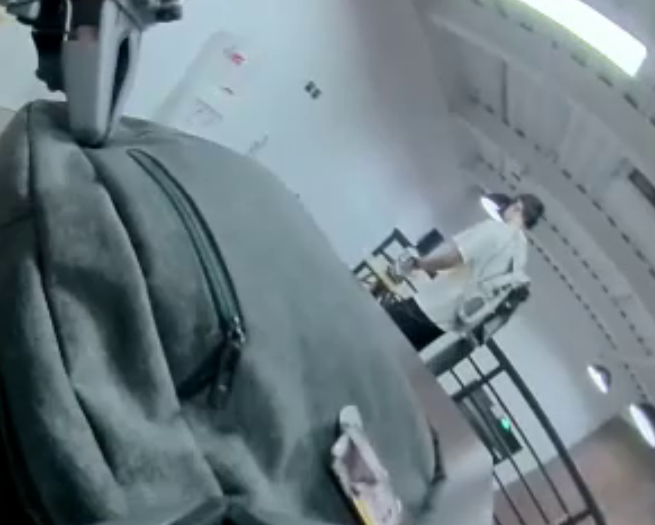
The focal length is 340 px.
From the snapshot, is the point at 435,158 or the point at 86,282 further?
the point at 435,158

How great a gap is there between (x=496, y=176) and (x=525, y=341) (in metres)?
2.779

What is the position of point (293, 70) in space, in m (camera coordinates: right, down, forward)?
(-0.226, -1.705, 2.966)

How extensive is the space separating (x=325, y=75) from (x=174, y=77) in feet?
4.785

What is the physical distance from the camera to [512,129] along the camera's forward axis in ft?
14.684

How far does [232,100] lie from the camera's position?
243.8 cm

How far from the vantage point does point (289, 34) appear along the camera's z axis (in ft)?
8.798

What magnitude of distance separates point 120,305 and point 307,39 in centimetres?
329.7

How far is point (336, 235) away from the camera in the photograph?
17.383 feet

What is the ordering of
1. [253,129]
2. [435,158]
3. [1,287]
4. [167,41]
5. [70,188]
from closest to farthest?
1. [1,287]
2. [70,188]
3. [167,41]
4. [253,129]
5. [435,158]

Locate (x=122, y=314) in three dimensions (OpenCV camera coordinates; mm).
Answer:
(-89, 21, 131)

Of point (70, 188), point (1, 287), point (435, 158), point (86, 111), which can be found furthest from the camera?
point (435, 158)

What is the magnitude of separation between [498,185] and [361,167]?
119.06 inches

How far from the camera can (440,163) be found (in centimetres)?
551.4

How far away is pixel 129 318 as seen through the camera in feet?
0.430

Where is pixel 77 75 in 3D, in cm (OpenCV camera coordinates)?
(-17.2, -15.0, 20.2)

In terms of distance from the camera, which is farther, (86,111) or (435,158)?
(435,158)

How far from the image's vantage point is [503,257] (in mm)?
1936

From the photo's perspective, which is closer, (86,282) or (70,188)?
(86,282)

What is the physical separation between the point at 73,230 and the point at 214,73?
8.583 feet

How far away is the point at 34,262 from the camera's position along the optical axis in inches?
4.70

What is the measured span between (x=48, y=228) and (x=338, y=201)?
467.9 centimetres

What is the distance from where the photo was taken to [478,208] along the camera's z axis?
661.0 centimetres
